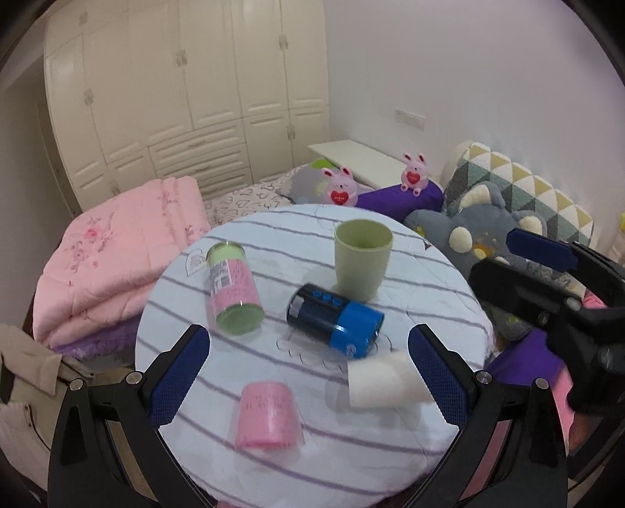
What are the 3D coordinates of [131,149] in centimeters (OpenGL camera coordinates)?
(-137.1, 84.0, -136.0)

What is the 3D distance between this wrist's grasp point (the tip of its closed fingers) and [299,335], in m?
0.19

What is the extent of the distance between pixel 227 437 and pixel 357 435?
0.478 feet

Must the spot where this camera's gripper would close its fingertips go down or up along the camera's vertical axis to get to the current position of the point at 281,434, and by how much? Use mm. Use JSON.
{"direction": "down", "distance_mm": 122}

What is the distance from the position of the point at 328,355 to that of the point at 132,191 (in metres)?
1.51

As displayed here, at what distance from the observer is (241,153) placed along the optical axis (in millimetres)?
1830

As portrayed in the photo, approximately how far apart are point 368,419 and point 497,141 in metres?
1.17

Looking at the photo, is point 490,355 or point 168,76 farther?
point 168,76

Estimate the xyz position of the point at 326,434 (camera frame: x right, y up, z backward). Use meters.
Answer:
(0.021, -0.192, -0.209)

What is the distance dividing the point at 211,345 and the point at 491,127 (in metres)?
1.27

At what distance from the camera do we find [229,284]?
30.1 centimetres

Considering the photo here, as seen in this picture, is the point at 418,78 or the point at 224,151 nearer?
the point at 418,78

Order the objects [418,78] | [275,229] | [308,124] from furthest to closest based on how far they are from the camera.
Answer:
[308,124] > [418,78] > [275,229]

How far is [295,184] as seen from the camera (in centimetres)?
136.5

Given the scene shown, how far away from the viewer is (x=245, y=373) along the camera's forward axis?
0.887ft

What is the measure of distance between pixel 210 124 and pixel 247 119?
300mm

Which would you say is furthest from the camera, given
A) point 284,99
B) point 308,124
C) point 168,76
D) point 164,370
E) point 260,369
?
point 308,124

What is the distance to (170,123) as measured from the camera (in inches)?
55.35

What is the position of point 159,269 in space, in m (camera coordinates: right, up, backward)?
(-0.509, -0.041, -0.716)

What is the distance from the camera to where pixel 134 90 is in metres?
1.09

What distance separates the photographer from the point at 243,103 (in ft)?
5.15

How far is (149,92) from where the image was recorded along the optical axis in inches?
45.89

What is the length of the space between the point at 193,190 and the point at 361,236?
1252 mm

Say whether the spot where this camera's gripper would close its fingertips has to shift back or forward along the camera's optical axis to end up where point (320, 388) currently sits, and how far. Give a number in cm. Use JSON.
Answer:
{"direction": "forward", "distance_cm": 12.3}

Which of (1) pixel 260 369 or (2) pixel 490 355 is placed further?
(2) pixel 490 355

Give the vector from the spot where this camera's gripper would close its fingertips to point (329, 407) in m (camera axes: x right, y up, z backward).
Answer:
(0.025, -0.135, -0.104)

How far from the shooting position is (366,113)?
1.49 m
